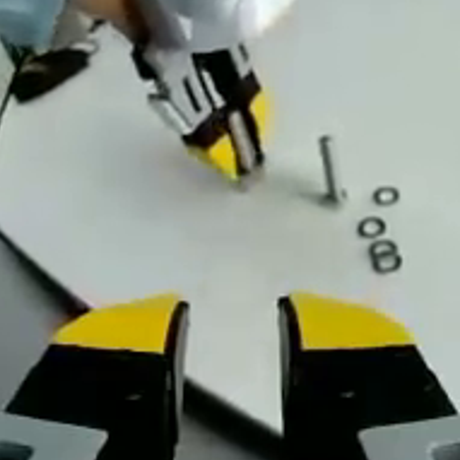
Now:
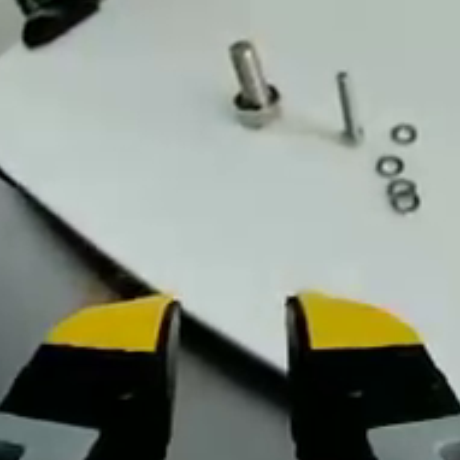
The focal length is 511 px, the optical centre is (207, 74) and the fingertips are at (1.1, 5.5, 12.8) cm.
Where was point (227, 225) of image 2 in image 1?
[213, 286]
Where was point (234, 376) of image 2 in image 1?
[230, 437]
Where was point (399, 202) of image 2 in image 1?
[381, 263]
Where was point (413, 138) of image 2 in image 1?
[395, 199]
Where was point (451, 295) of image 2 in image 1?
[433, 350]
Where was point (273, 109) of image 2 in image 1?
[257, 172]
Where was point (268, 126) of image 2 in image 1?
[252, 189]
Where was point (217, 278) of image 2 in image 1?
[210, 342]
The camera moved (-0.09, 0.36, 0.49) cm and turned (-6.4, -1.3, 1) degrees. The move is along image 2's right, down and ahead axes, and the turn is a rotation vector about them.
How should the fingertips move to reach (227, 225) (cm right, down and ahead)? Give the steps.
In image 1: (213, 286)
Lens distortion: too large to triangulate
Depth by eye ≈ 32.7 cm
Right of the camera ≈ 1.3 cm
Down from the camera ≈ 10.0 cm
Offset = (right, down, depth) - fingertips = (1.3, 10.0, 32.7) - (1.1, 5.5, 12.8) = (0.2, 4.5, 19.9) cm
Would closing now pinch that exact spot? no
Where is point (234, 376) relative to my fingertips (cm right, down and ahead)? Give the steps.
In image 1: (230, 437)
Lens distortion: too large to triangulate
Depth by eye ≈ 24.4 cm
Right of the camera ≈ 1.5 cm
Down from the camera ≈ 16.6 cm
Offset = (right, down, depth) - fingertips = (1.5, 16.6, 24.4) - (1.1, 5.5, 12.8) = (0.4, 11.1, 11.6) cm
Would closing now pinch that exact spot? no
